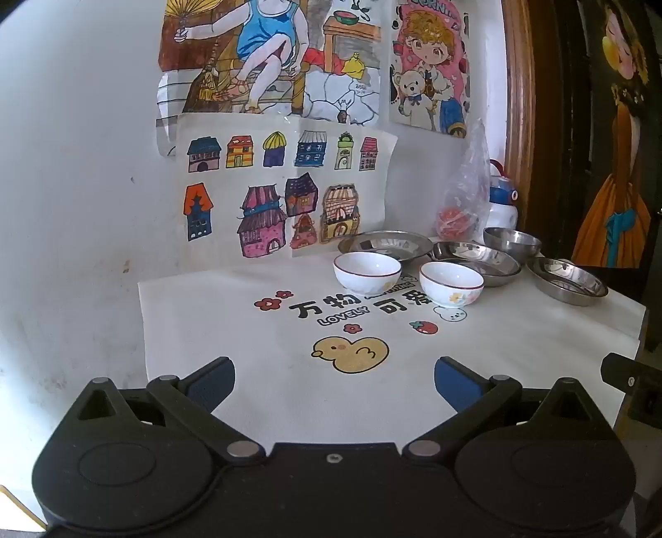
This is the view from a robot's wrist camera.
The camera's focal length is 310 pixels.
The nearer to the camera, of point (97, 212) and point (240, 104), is point (97, 212).
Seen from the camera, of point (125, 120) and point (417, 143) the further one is point (417, 143).
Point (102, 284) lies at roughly 14 inches from the camera.
